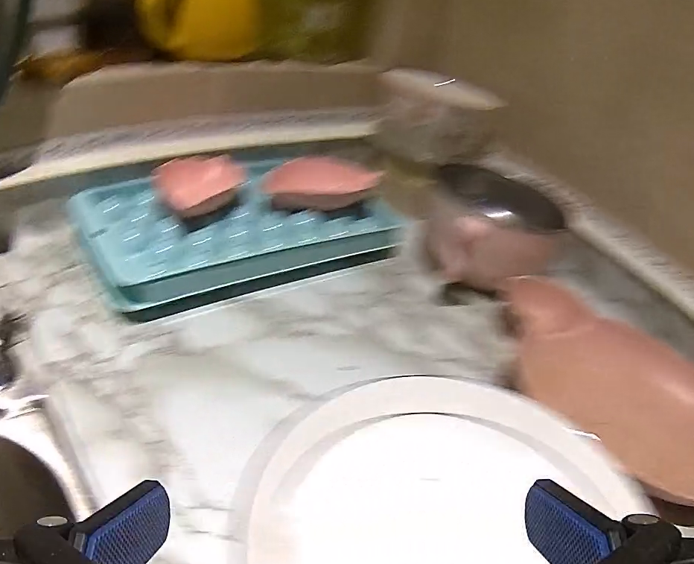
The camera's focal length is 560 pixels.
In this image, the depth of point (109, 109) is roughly 15.5 inches.
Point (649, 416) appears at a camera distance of 14.0 inches.
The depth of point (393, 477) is 10.8 inches.
